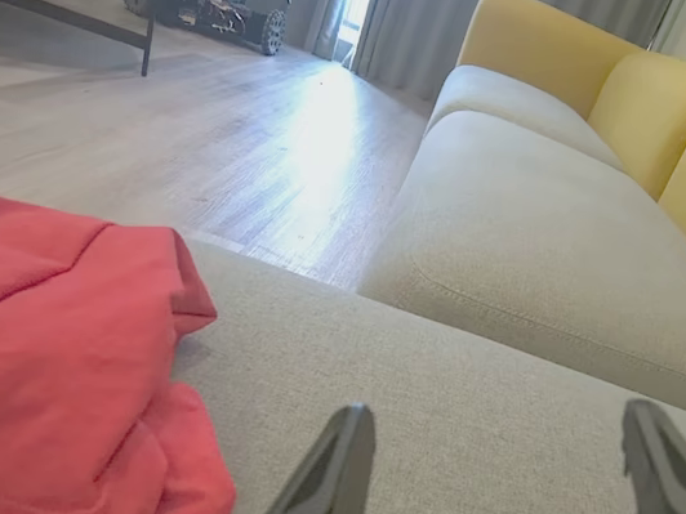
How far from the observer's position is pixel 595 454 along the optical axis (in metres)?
0.335

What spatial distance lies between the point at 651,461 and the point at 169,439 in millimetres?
203

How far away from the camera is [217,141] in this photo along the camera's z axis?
6.206 feet

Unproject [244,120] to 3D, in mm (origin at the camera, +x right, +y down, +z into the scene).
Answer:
(-289, -414, 2172)

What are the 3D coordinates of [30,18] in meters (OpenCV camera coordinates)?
(-0.983, -0.753, 2.429)

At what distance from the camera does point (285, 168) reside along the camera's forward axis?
1877 mm

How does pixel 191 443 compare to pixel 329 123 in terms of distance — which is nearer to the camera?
pixel 191 443

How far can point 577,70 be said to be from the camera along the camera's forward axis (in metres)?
2.668

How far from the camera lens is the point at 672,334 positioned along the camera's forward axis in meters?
0.634

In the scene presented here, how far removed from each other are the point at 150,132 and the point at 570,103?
173.3 cm

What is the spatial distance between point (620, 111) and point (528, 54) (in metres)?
0.692

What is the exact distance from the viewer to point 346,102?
2952 millimetres

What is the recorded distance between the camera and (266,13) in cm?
328.3

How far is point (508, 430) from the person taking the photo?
1.108 feet

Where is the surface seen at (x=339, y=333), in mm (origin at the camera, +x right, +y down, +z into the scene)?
(-2, 48, 403)

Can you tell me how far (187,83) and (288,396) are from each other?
2182 millimetres

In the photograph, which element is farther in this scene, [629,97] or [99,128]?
[629,97]

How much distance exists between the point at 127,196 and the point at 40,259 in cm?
115.4

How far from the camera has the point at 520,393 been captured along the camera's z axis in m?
0.386

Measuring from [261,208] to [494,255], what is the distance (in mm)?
955

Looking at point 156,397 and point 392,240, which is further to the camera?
point 392,240

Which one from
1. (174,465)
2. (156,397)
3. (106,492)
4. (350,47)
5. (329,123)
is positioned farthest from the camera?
(350,47)

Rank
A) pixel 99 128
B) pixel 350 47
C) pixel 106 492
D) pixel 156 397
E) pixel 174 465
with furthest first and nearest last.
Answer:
pixel 350 47 → pixel 99 128 → pixel 156 397 → pixel 174 465 → pixel 106 492
